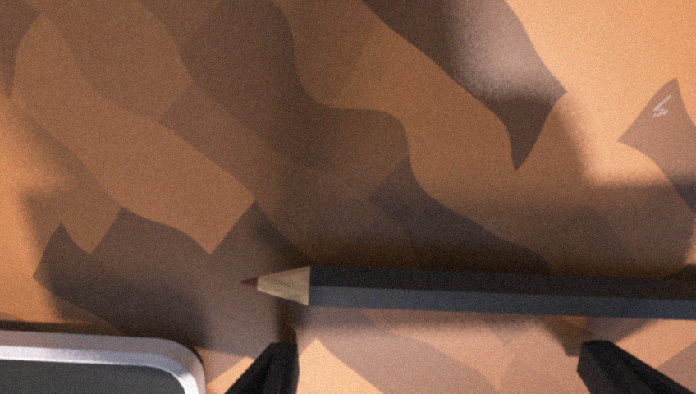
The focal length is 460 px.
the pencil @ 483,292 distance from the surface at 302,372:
5 centimetres.
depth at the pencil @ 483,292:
9 centimetres.
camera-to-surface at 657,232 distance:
10 centimetres.
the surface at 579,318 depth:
10 centimetres.
